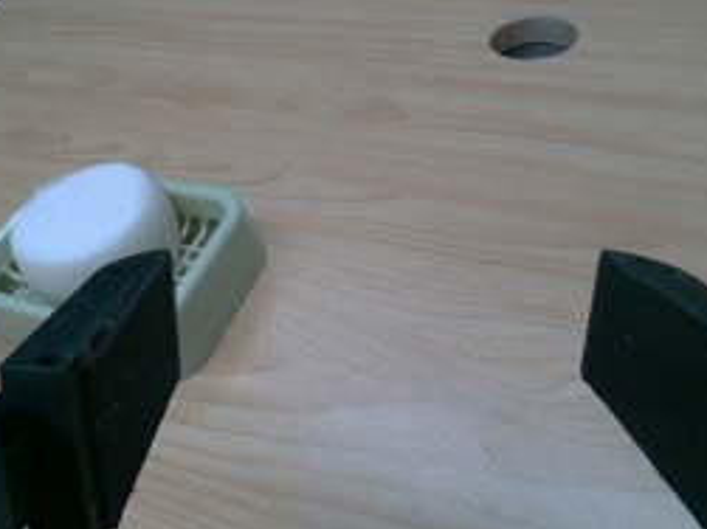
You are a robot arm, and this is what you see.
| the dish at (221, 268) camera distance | 24.8 centimetres. |
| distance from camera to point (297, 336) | 24.9 centimetres. |
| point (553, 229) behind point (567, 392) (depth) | 5.0 centimetres. |
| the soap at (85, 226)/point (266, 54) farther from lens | Point (266, 54). |
